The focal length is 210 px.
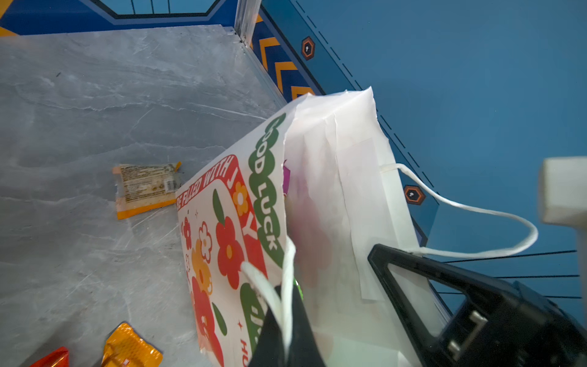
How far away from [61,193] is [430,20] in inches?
23.52

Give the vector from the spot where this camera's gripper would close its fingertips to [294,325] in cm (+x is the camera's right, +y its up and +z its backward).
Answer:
(0.4, 0.6, 2.6)

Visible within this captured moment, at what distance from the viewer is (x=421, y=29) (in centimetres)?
32.4

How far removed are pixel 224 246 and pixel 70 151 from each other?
34.4 centimetres

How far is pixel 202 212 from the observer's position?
19.1 centimetres

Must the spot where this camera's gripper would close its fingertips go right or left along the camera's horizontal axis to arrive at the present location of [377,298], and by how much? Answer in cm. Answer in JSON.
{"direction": "right", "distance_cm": 7.4}

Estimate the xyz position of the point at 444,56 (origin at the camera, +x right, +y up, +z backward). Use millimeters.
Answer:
(244, 178, -317)

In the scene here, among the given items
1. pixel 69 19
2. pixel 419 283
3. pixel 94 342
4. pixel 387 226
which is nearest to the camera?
pixel 419 283

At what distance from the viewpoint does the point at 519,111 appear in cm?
28.2

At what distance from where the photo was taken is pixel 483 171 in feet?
1.104

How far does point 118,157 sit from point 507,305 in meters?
0.467

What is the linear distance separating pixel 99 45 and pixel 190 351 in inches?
21.19

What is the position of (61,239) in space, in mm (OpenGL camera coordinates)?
(-306, -76, -280)

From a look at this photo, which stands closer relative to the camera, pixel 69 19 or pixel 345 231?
pixel 345 231

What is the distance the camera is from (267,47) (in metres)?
0.589

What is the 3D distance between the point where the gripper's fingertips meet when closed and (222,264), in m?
0.084

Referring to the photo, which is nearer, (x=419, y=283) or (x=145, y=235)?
(x=419, y=283)

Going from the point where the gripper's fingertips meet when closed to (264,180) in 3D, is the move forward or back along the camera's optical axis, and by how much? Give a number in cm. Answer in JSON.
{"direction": "forward", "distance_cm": 2.1}

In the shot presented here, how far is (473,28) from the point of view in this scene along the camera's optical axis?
0.283 m

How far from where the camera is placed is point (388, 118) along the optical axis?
1.361ft

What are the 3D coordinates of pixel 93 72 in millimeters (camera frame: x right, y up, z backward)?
(-355, 186, -379)

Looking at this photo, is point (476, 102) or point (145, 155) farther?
point (145, 155)

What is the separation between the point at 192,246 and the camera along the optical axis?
221 millimetres

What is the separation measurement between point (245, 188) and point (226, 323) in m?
0.110

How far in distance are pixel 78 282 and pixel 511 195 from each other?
2.093 ft

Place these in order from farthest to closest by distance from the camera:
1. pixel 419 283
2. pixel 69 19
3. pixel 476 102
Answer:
pixel 69 19 → pixel 476 102 → pixel 419 283

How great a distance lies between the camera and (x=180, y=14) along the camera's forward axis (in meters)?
0.496
